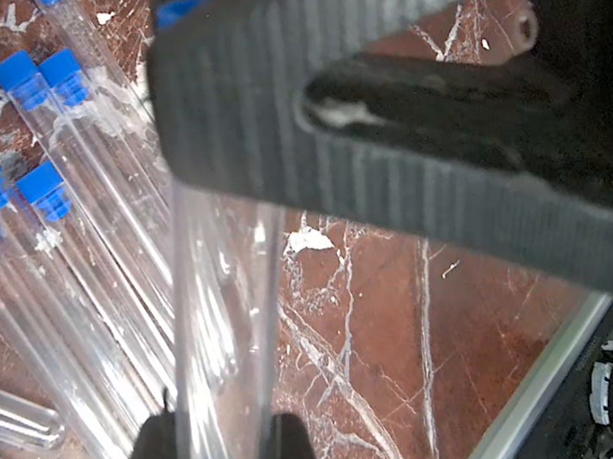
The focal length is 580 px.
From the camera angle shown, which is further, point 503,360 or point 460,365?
point 503,360

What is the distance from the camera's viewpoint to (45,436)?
22.3 centimetres

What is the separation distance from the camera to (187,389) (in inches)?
3.53

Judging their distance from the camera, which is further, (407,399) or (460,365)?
(460,365)

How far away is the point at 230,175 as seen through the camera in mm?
60

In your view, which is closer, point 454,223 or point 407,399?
point 454,223

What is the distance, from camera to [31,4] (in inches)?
8.62

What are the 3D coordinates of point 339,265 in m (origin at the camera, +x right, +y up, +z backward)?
(0.015, -0.016, -0.317)

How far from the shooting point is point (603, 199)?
0.064 meters

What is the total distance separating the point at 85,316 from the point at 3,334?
31 millimetres

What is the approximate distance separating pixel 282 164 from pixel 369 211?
0.034 feet

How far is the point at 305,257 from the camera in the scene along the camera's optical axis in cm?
30.4

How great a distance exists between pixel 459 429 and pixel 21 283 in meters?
0.258

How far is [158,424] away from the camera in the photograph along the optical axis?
94 mm

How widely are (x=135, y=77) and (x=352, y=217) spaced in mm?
212

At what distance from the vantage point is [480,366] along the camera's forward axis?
381 millimetres

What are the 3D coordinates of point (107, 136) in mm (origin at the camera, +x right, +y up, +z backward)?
(-86, 37, -238)
